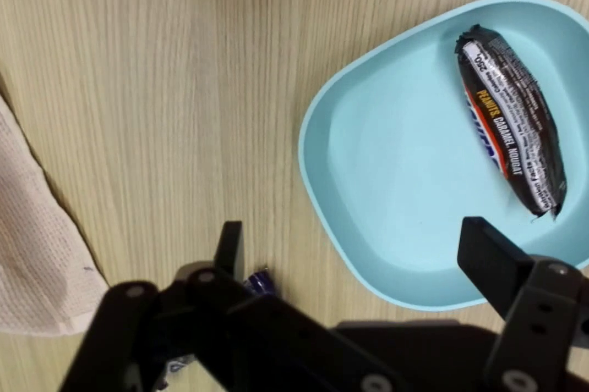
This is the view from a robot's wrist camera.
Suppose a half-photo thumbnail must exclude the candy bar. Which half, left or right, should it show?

left

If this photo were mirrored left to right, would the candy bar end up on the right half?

no

